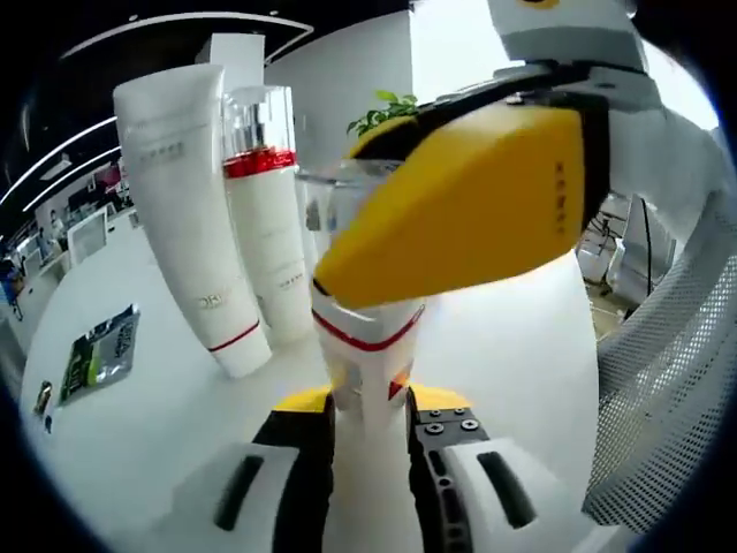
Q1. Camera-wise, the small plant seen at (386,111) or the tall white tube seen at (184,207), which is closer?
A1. Closer: the tall white tube

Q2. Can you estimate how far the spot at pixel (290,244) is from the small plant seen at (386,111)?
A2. Looks like 35.3 in.

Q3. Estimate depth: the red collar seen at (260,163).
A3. The red collar seen at (260,163) sits about 4.0 in away.

